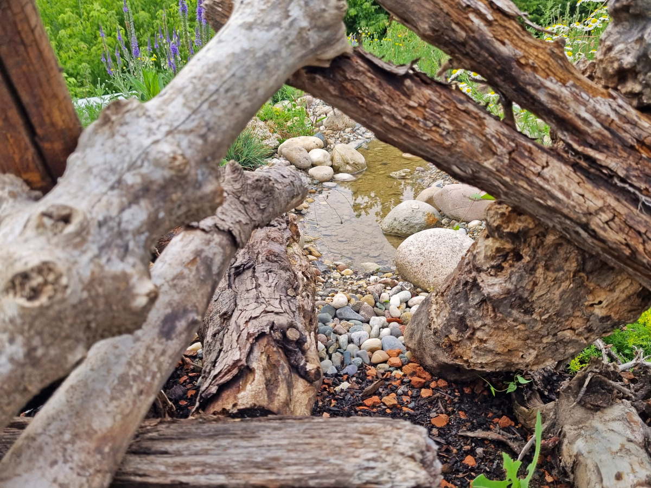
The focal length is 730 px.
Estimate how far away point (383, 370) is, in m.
1.790
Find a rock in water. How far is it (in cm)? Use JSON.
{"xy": [430, 256], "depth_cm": 217.5}
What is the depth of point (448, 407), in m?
1.652
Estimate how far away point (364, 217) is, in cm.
263.3
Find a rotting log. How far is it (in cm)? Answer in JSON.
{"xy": [263, 329], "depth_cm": 148.2}
